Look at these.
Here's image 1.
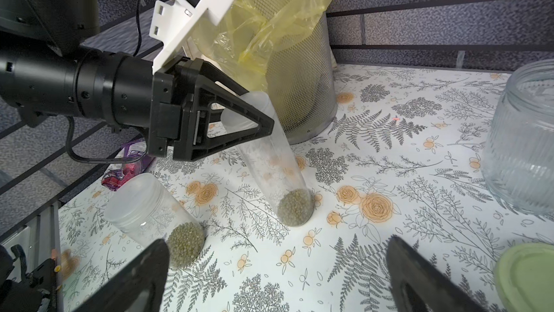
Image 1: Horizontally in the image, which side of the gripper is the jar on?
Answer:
Right
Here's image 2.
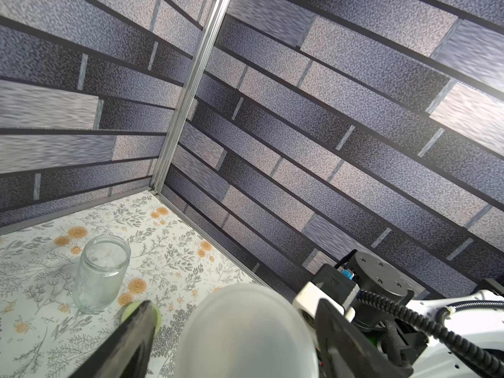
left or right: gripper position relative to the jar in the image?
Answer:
Right
